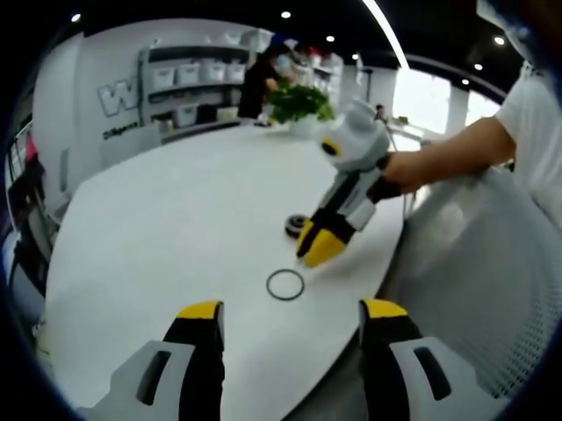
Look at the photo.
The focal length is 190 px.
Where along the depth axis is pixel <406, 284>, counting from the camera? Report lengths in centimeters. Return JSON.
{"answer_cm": 21}
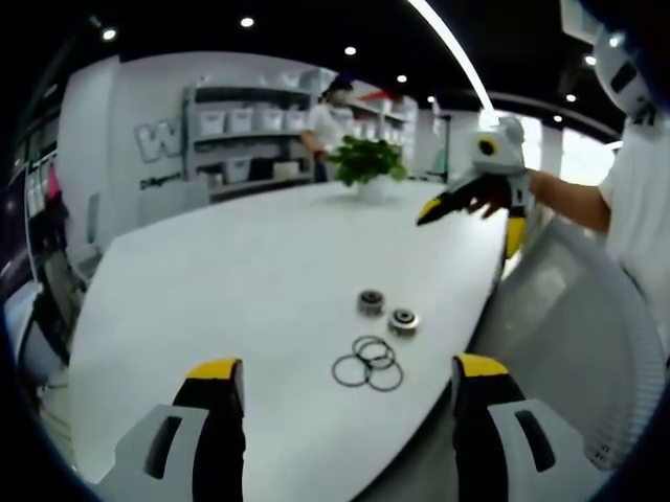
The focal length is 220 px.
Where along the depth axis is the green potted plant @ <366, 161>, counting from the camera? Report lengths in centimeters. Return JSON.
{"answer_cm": 87}
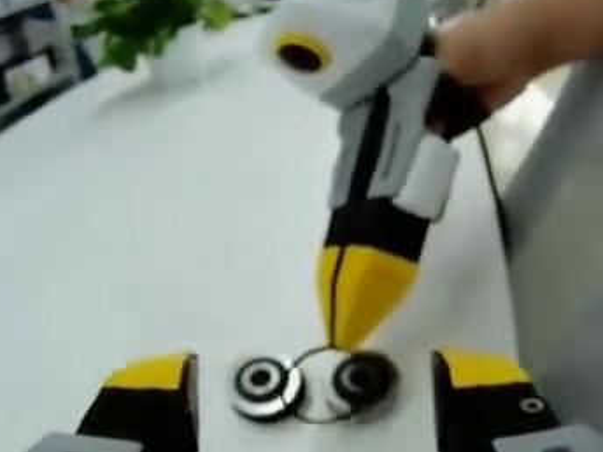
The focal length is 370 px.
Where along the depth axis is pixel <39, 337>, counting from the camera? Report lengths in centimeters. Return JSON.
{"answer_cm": 25}
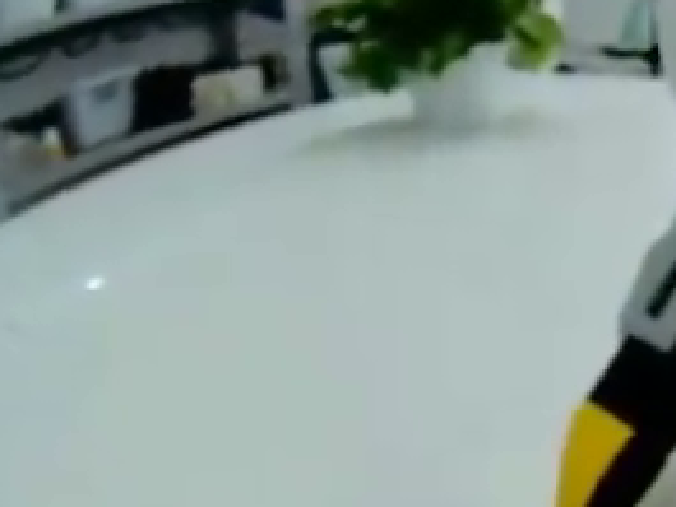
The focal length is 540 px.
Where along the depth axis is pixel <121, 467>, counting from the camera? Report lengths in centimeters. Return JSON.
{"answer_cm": 21}
